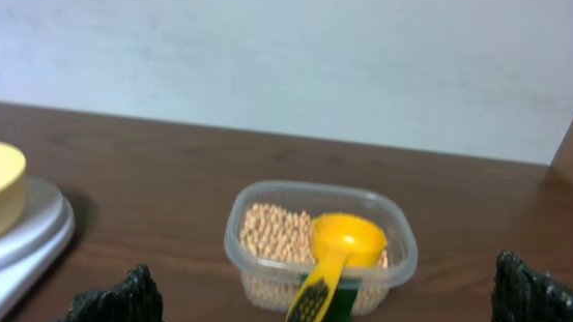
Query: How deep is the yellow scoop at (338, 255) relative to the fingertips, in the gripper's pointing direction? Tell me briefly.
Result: 0.138 metres or so.
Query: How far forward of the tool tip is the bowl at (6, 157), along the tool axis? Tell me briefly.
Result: 0.204 metres along the approach axis.
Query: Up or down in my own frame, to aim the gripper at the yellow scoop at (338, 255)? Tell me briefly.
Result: It's down.
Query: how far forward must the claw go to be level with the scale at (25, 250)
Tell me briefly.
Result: About 0.148 metres along the axis.
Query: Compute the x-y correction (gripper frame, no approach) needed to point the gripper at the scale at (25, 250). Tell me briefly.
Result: Move the gripper 0.239 metres left and 0.095 metres down.
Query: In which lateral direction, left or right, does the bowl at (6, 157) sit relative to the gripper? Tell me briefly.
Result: Looks like left.
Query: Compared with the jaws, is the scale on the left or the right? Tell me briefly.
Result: Left, no doubt.
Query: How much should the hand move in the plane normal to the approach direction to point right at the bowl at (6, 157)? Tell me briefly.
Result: The gripper should go 0.280 metres left and 0.037 metres down.
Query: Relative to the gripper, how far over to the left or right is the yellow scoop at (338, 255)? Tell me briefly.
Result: Estimate: 0.015 metres right.
